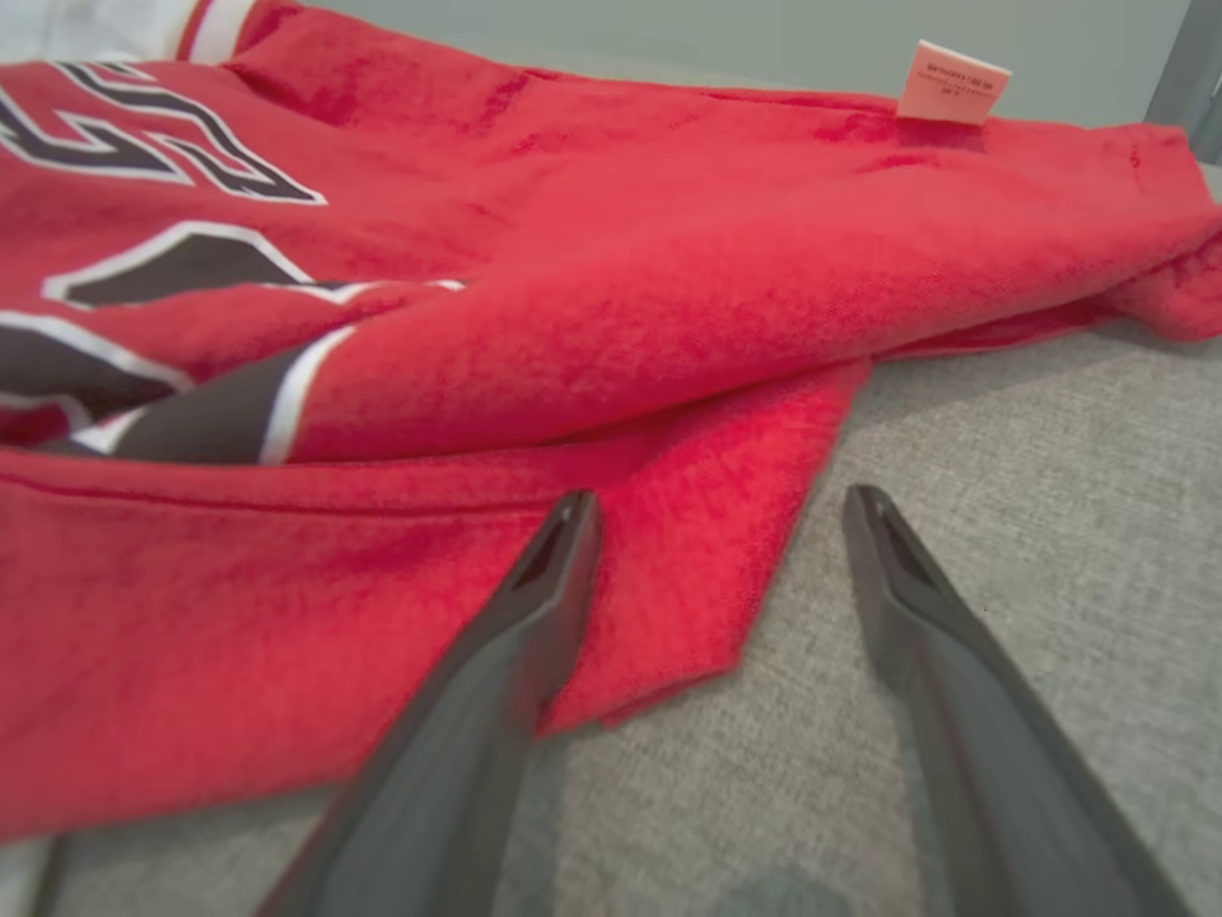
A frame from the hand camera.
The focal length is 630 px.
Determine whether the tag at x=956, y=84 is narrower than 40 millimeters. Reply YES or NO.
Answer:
YES
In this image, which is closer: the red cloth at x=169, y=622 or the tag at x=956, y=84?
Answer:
red cloth
